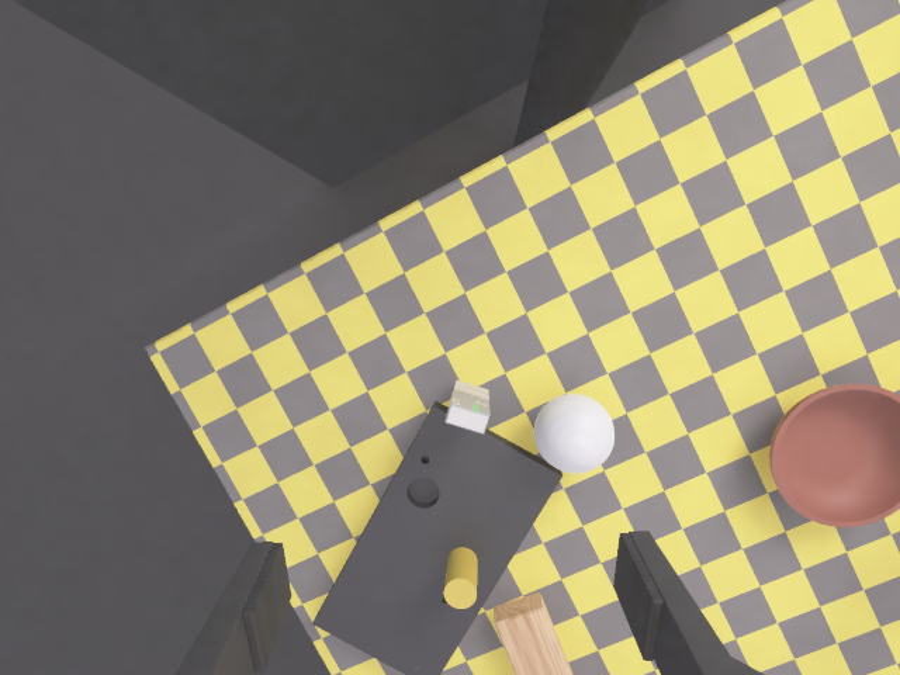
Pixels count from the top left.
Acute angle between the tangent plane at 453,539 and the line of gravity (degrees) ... 90
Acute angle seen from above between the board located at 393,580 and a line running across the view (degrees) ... 62
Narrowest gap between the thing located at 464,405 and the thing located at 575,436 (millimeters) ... 28
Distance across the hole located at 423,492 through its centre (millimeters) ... 19
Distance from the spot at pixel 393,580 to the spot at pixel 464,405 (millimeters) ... 135
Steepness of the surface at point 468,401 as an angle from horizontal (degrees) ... 90
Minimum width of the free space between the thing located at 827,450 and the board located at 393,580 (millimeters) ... 111
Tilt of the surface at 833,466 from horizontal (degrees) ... 0
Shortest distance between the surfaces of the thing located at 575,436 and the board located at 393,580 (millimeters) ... 8
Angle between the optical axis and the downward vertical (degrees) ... 8
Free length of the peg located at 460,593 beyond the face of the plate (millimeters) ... 30
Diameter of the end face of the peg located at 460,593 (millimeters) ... 18
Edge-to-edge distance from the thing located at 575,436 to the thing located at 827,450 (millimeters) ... 85
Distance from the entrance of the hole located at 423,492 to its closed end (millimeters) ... 7
